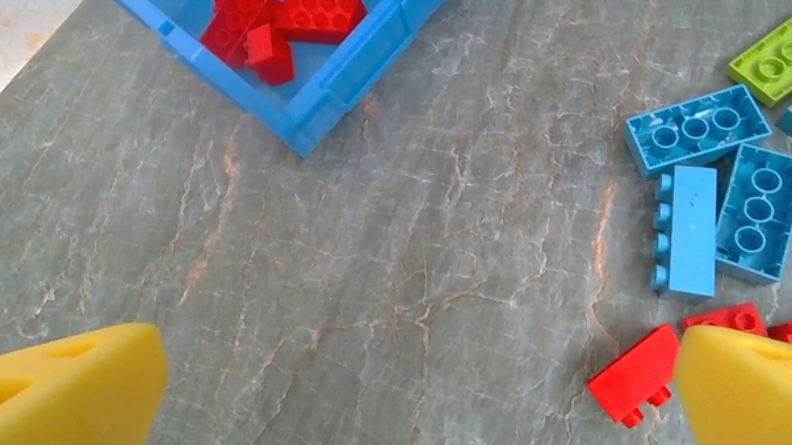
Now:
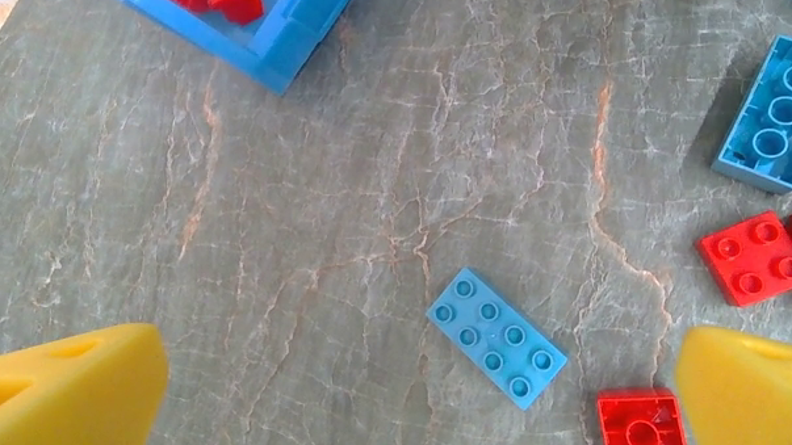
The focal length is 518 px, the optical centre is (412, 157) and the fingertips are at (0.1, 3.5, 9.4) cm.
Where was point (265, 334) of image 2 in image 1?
[258, 390]
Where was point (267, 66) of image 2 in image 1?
[298, 130]
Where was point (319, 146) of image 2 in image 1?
[334, 209]
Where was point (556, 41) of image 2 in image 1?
[566, 139]
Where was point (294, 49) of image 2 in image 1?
[325, 117]
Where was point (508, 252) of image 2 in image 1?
[508, 333]
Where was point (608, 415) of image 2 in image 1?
out of view
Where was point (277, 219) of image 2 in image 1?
[284, 276]
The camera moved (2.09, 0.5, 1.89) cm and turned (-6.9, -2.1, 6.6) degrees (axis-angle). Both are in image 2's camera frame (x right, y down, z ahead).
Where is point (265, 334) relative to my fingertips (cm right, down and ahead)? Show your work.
In image 1: (258, 390)
Lens distortion: small
Without the rotation = (258, 390) rotated by (6.9, 2.1, -6.6) degrees = (308, 331)
Disparity in x = 308 - 265 = 43 px
Pixels from centre = 308 - 412 = -104 px
Depth = (focal length × move right - pixels from centre × move ahead) / disparity = (518 × 2.09 - (-104) × 1.89) / 43 = (1082.62 - (-196.56)) / 43 = 1279.18 / 43 = 29.7 cm
Right of the camera = (x - centre x) × depth / focal length = (265 - 412) × 29.7 / 518 = -8.4 cm
Down from the camera = (y - centre y) × depth / focal length = (334 - 157) × 29.7 / 518 = 10.1 cm
Offset = (right, down, depth) - fingertips = (-8.4, 10.1, 29.7) - (0.1, 3.5, 9.4) = (-8.5, 6.6, 20.3) cm
Is that point where the fingertips would close? no
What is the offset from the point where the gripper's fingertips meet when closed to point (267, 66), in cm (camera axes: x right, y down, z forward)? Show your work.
In image 1: (298, 130)
Lens distortion: small
Without the rotation = (298, 130) rotated by (6.9, 2.1, -6.6) degrees = (311, 80)
Disparity in x = 311 - 267 = 44 px
Pixels from centre = 311 - 412 = -101 px
Depth = (focal length × move right - pixels from centre × move ahead) / disparity = (518 × 2.09 - (-101) × 1.89) / 44 = (1082.62 - (-190.89)) / 44 = 1273.51 / 44 = 28.9 cm
Right of the camera = (x - centre x) × depth / focal length = (267 - 412) × 28.9 / 518 = -8.1 cm
Down from the camera = (y - centre y) × depth / focal length = (66 - 157) × 28.9 / 518 = -5.1 cm
Offset = (right, down, depth) - fingertips = (-8.1, -5.1, 28.9) - (0.1, 3.5, 9.4) = (-8.2, -8.6, 19.5) cm
Is that point where the fingertips would close? no
